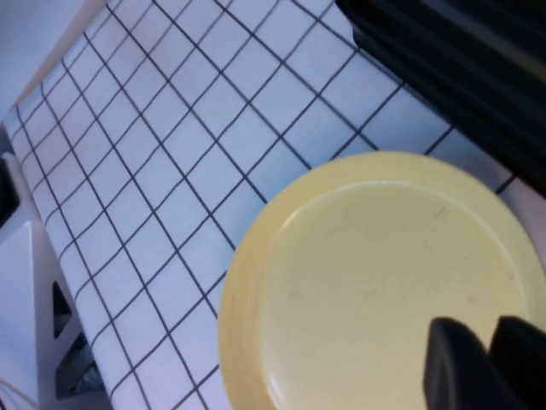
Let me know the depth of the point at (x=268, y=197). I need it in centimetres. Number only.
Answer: 41.5
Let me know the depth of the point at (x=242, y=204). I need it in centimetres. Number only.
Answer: 42.8
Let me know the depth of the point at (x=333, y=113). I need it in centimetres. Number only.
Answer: 40.4
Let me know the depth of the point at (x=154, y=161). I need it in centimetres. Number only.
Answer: 50.3
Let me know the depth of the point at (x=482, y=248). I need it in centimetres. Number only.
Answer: 30.2
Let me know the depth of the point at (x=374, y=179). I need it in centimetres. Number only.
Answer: 33.7
